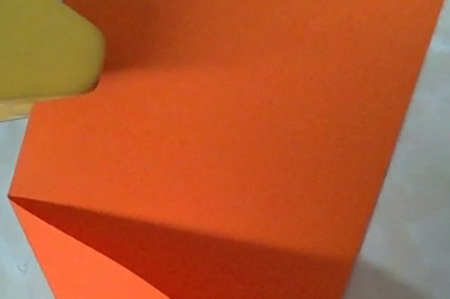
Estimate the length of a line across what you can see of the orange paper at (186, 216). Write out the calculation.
Real span ≈ 9.6 cm
Endpoints: (18, 164), (349, 267)
Span in pixels = √((349 − 18)² + (267 − 164)²) = 347 px
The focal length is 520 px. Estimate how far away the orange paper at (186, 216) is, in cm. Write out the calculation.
Depth = focal length × real span ÷ span in pixels = 520 × 9.6 ÷ 347 = 14.4 cm
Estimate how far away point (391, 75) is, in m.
0.140
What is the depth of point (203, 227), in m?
0.142
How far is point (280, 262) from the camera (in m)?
0.141
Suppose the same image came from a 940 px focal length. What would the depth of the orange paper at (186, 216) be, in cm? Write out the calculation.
Depth = focal length × real span ÷ span in pixels = 940 × 9.6 ÷ 347 = 26.0 cm
